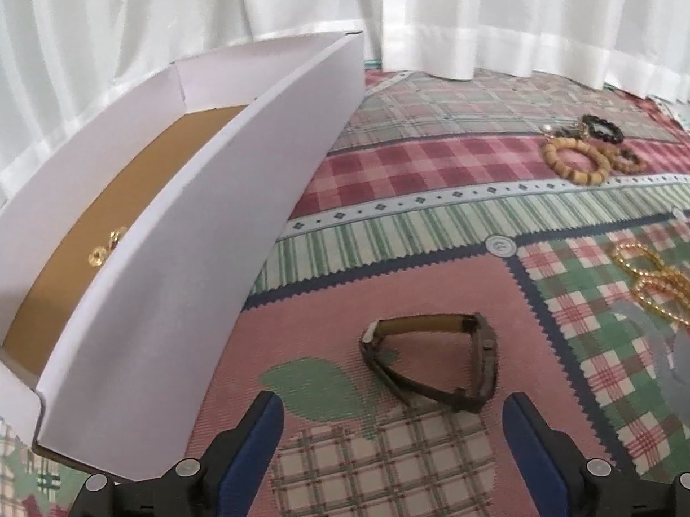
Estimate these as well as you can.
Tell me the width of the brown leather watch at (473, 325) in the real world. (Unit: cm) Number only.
4.4
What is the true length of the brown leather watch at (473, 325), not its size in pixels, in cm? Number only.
6.8
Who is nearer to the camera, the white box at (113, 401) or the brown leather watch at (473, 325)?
white box
